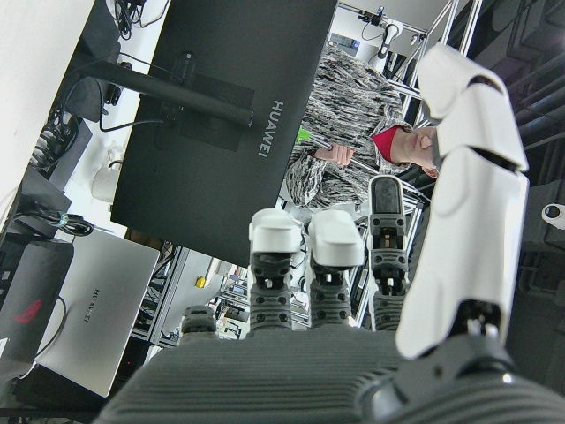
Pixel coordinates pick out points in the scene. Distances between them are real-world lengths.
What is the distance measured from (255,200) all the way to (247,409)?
646 mm

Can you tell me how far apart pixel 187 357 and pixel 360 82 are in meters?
1.425

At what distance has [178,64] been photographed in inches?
30.97

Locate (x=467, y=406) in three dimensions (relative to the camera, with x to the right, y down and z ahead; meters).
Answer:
(0.039, 0.041, 0.086)

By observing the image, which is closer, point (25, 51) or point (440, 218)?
point (440, 218)

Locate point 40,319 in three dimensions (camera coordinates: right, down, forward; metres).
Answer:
(-0.475, 0.203, 0.796)

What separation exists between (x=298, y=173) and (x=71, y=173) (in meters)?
0.844

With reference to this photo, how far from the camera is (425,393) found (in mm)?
95

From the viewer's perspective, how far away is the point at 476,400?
86mm

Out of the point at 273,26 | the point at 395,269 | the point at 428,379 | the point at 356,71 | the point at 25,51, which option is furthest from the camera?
the point at 356,71

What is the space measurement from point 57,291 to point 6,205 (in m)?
0.311

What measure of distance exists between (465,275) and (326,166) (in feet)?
4.590

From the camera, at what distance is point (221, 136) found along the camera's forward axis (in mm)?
782

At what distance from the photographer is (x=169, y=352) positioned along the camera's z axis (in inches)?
6.66

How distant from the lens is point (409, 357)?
0.369 feet

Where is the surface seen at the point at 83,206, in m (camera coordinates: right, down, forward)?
(-0.450, -0.020, 0.918)

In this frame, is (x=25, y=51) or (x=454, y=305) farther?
(x=25, y=51)

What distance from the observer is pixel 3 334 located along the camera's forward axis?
70.6 centimetres

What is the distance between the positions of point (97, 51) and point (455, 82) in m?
0.754

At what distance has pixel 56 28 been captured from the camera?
1.793ft

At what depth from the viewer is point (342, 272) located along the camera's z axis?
0.195 metres

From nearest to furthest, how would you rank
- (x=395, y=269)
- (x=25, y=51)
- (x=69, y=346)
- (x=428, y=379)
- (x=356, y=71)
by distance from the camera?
(x=428, y=379), (x=395, y=269), (x=25, y=51), (x=69, y=346), (x=356, y=71)

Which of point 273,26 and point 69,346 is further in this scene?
point 69,346
